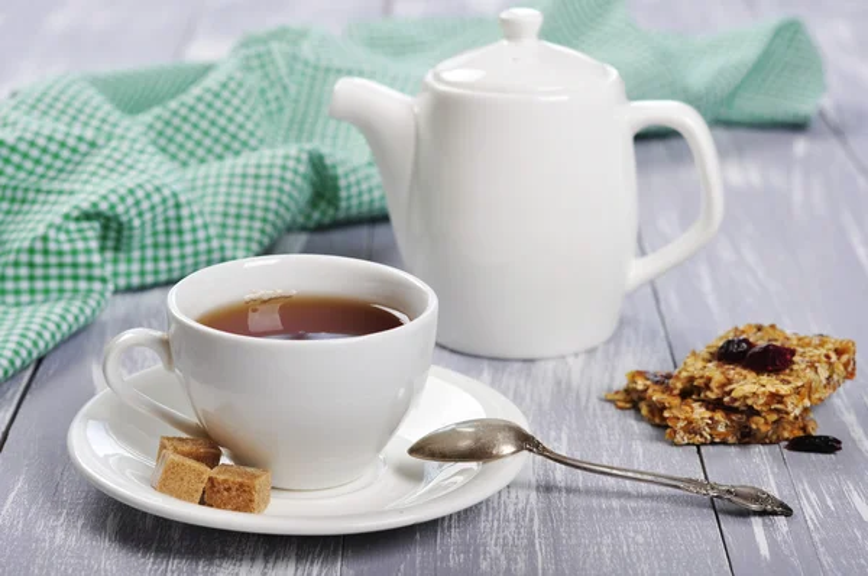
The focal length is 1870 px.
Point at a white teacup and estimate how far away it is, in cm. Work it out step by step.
Location: (291, 377)
Opposite edges: (103, 368), (427, 368)
Size in the image = 427 - 103 = 324 px
Actual size: about 10.6 cm
Depth = focal length * actual size / size in the image = 1870 * 10.6 / 324 = 61.2 cm
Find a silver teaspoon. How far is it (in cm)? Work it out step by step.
Location: (520, 439)
Opposite edges: (413, 445), (792, 508)
Size in the image = sqrt((792 - 413)^2 + (508 - 445)^2) = 384 px
Actual size: about 13.0 cm
Depth = focal length * actual size / size in the image = 1870 * 13.0 / 384 = 63.3 cm
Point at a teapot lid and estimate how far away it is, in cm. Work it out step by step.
Location: (521, 62)
Opposite edges: (434, 67), (614, 68)
Size in the image = sqrt((614 - 434)^2 + (68 - 67)^2) = 180 px
Actual size: about 7.2 cm
Depth = focal length * actual size / size in the image = 1870 * 7.2 / 180 = 74.8 cm
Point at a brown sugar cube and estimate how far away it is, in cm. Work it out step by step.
Location: (237, 488)
Opposite edges: (206, 486), (269, 491)
Size in the image = sqrt((269 - 206)^2 + (491 - 486)^2) = 63 px
Actual size: about 2.0 cm
Depth = focal length * actual size / size in the image = 1870 * 2.0 / 63 = 59.4 cm
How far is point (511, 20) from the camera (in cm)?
74.9
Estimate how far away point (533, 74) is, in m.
0.74
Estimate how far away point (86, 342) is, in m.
0.79
